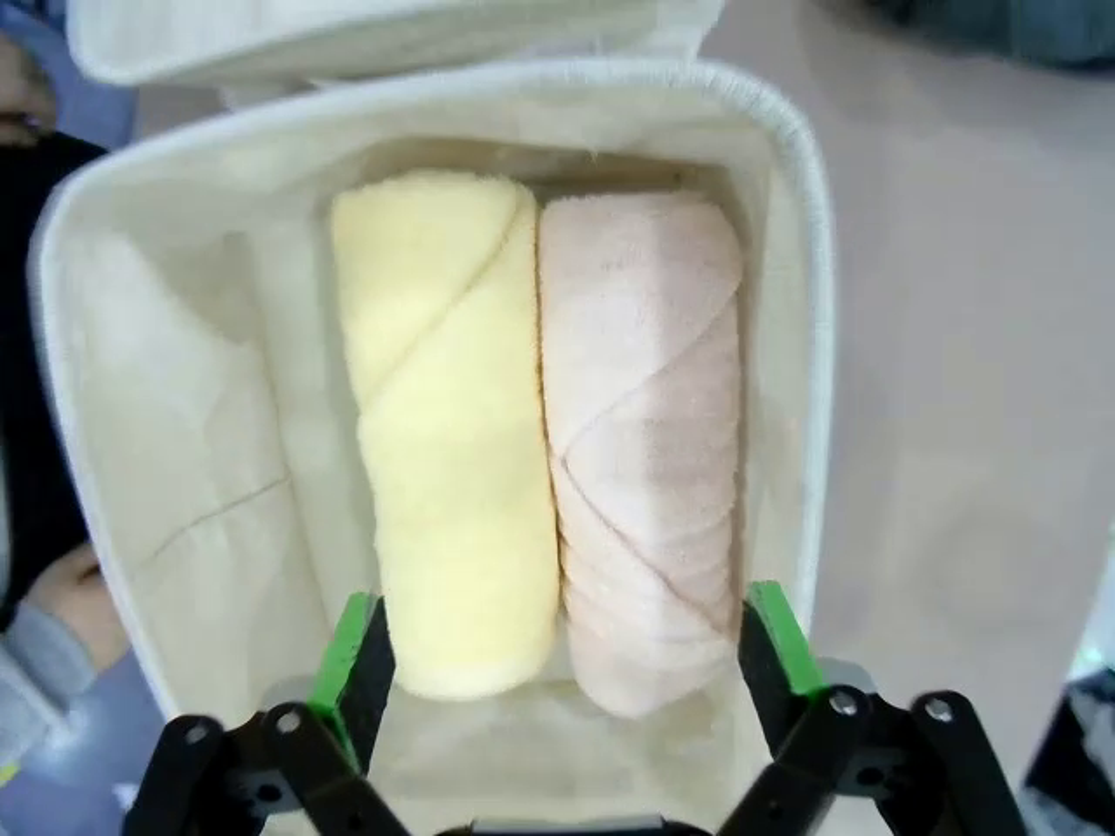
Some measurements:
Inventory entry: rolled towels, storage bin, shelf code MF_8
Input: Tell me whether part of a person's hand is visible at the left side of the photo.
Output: Yes, part of a hand is visible at the left side.
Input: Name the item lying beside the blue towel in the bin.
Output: No blue towel; the towels are yellow and pink.
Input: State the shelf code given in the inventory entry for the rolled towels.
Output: The shelf code is MF_8.
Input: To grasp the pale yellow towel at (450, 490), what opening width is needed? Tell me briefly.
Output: roughly 7.1cm
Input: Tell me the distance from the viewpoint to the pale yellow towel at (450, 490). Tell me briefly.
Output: It's about 22.9cm away.
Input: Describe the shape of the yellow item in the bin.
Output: It is a long, rounded roll, roughly cylindrical.
